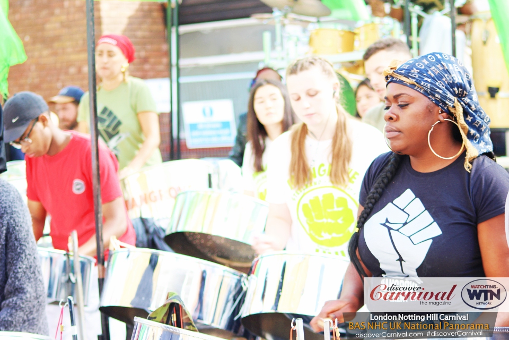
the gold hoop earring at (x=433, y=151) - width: 0.09 m
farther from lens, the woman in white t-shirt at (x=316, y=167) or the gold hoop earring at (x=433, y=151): the woman in white t-shirt
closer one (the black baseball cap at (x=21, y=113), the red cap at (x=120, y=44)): the black baseball cap
